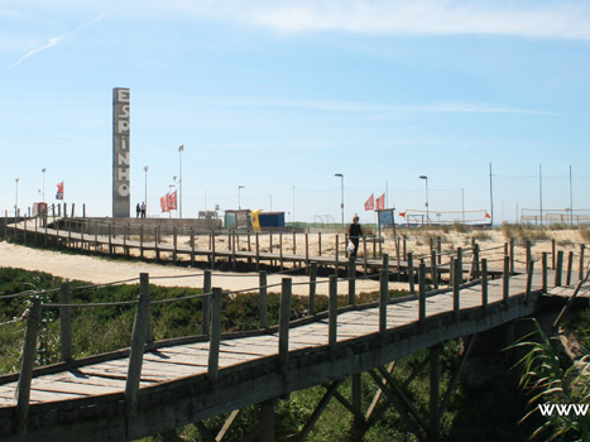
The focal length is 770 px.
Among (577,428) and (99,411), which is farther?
(577,428)

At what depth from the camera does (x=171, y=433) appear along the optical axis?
761cm

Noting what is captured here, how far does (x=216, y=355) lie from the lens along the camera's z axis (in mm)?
7302

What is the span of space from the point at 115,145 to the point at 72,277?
96.6 feet

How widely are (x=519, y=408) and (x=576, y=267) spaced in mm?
14046

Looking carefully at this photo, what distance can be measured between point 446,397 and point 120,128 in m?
44.7

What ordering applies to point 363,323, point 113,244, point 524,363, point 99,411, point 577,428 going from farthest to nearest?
1. point 113,244
2. point 524,363
3. point 363,323
4. point 577,428
5. point 99,411

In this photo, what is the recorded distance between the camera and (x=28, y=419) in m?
5.73

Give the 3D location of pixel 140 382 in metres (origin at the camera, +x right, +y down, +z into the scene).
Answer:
(-1.39, 1.46, 6.89)

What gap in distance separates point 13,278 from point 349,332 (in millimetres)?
14851

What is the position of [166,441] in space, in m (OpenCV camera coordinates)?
(-1.38, 2.36, 8.19)

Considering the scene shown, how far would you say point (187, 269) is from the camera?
30435 mm

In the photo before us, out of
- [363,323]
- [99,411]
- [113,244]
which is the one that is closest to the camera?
[99,411]

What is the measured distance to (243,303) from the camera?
1771cm

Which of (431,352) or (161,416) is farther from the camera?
(431,352)

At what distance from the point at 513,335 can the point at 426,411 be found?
7.51ft

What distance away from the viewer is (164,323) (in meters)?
17.2

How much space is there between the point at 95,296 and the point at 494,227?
1139 inches

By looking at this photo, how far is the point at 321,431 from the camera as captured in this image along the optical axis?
13.5 meters

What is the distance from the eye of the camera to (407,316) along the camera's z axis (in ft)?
39.1

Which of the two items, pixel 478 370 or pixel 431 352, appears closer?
pixel 431 352

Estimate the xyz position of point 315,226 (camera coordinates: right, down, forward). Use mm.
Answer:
(1575, 462, 63341)

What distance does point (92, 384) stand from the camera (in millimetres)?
6799
